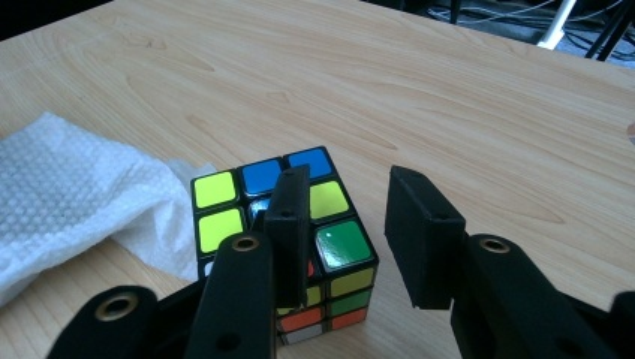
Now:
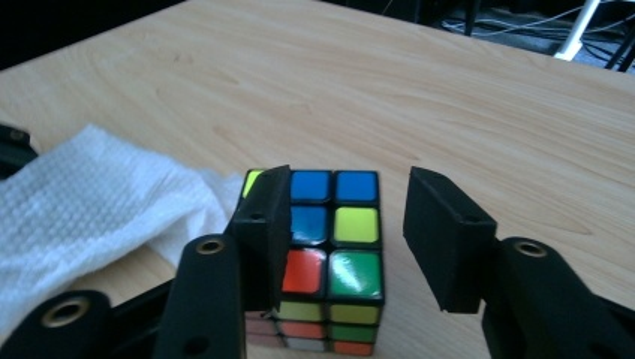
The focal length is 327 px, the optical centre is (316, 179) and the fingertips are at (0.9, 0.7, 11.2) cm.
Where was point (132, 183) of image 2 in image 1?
[94, 174]
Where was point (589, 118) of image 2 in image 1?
[566, 107]
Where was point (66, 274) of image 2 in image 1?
[19, 272]
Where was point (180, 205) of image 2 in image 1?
[147, 197]
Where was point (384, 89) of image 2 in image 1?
[363, 76]
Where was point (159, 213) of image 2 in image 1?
[124, 205]
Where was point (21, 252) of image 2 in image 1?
out of view
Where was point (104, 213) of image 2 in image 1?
[62, 206]
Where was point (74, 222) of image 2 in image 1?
[28, 216]
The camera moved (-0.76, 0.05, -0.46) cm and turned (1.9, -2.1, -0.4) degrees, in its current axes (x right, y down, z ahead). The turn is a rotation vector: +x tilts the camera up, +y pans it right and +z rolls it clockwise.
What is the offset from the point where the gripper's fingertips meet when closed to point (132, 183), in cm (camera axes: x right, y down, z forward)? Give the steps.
Same point in image 1: (94, 174)
Lens distortion: small
With the camera's turn undone = (94, 174) rotated by (-1.9, 2.1, 0.4) degrees = (111, 183)
Parallax in x = 111 - 132 = -21 px
Pixels from centre = 111 - 316 = -205 px
Depth = (focal length * move right - pixels from centre * move ahead) / parallax = (327 * (-0.76) - (-205) * (-0.46)) / (-21) = (-248.52 - 94.3) / (-21) = -342.82 / (-21) = 16.3 cm
Right of the camera = (x - centre x) * depth / focal length = (132 - 316) * 16.3 / 327 = -9.2 cm
Down from the camera = (y - centre y) * depth / focal length = (183 - 179) * 16.3 / 327 = 0.2 cm
Offset = (right, down, depth) - fingertips = (-9.2, 0.2, 16.3) - (0.9, 0.7, 11.2) = (-10.1, -0.5, 5.1) cm
Between the fingers? no
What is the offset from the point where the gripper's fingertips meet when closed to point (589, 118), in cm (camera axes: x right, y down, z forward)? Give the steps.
Same point in image 1: (566, 107)
Lens distortion: small
With the camera's turn undone = (566, 107) rotated by (-1.9, 2.1, 0.4) degrees = (584, 118)
Parallax in x = 584 - 589 = -5 px, too small to triangulate
Depth: about 23.2 cm
Right of the camera: about 19.6 cm
Down from the camera: about -4.3 cm
Offset = (right, down, depth) - fingertips = (19.6, -4.3, 23.2) - (0.9, 0.7, 11.2) = (18.7, -5.0, 12.0) cm
Between the fingers? no
